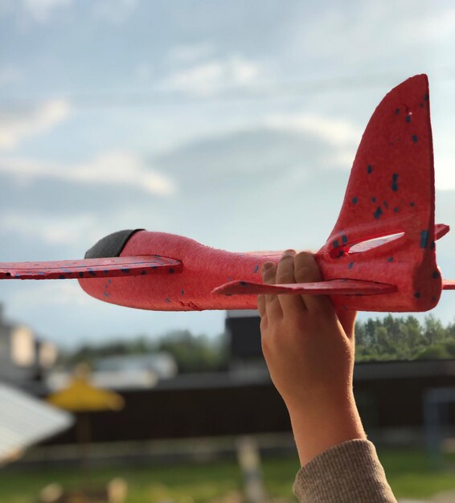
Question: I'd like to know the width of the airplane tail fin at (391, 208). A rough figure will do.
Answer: About 7 centimeters

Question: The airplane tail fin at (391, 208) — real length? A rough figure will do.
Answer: About 15 centimeters

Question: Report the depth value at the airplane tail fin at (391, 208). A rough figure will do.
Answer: About 68 centimeters

